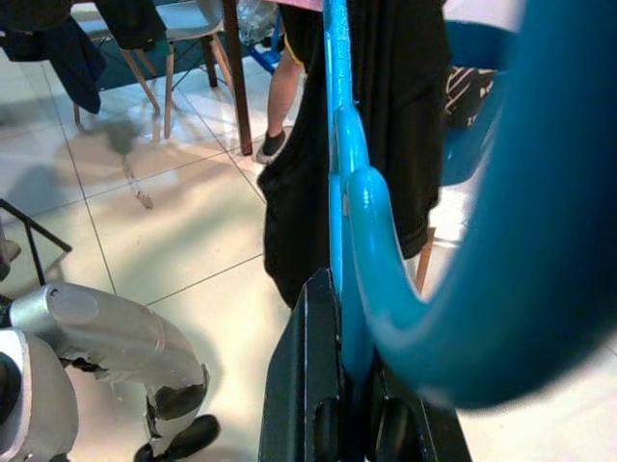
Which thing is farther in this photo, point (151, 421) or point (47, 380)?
point (151, 421)

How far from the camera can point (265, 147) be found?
1316 mm

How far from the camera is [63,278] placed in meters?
1.072

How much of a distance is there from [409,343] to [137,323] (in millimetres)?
481

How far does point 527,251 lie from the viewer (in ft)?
0.124

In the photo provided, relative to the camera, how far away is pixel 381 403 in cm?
6.3

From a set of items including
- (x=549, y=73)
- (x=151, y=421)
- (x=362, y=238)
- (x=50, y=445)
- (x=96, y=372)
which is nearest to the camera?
(x=549, y=73)

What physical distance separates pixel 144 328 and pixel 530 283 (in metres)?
0.504

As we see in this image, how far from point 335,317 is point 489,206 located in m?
0.043

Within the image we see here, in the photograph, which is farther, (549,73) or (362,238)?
(362,238)

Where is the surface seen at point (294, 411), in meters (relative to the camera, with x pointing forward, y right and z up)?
(0.061, -0.002, -0.030)

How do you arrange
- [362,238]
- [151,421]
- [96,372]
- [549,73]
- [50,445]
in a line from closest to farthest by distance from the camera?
[549,73]
[362,238]
[50,445]
[96,372]
[151,421]

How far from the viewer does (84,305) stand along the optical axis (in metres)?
0.416

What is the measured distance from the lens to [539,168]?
0.119 feet

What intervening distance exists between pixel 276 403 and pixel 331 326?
17 mm

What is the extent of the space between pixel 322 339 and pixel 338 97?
72mm

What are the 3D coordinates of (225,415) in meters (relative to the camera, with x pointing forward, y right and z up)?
(0.838, -0.176, -0.423)

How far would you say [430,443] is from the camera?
5.8 centimetres

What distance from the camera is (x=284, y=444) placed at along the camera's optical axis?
0.057 metres

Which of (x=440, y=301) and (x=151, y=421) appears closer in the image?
(x=440, y=301)

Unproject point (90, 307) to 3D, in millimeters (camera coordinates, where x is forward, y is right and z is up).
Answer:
(419, -234, -94)

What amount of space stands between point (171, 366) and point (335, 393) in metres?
0.525

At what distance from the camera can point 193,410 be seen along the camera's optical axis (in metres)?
0.609
